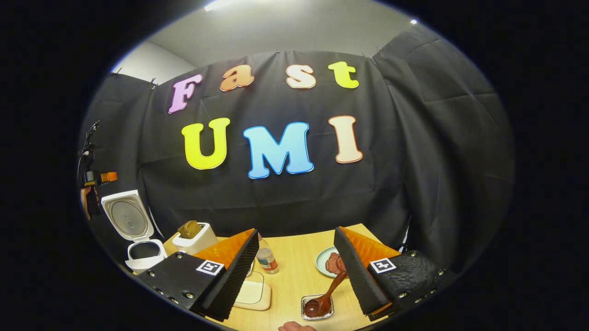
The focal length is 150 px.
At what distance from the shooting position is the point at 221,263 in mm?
70

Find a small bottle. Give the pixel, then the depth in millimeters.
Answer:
[266, 259], 388 millimeters

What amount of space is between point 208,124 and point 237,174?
15.39 inches

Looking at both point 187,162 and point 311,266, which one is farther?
point 187,162

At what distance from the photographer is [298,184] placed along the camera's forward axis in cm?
77.6

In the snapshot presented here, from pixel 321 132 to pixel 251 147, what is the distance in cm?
39.0

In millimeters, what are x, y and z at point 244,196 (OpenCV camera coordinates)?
(-276, 171, 763)

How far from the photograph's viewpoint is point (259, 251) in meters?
0.390

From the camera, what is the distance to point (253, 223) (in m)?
0.767

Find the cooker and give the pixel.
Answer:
(144, 253)

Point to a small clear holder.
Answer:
(305, 300)

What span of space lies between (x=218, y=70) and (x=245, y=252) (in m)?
1.205

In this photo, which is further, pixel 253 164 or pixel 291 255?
pixel 253 164

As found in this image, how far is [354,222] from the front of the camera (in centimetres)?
78.6

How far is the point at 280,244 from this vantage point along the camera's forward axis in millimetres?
621

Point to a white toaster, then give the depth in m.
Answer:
[200,243], 0.428 m

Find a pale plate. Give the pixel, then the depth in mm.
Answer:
(322,262), 444 mm

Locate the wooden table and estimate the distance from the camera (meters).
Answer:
[294, 271], 0.422 meters

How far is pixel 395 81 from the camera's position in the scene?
2.263 ft

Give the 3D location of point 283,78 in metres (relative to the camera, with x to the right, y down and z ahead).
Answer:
(-0.076, -0.647, 0.774)

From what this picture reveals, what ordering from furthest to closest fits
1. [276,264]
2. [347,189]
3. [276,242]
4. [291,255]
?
[347,189]
[276,242]
[291,255]
[276,264]

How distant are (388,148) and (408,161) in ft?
0.538

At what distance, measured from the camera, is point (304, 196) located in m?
0.778
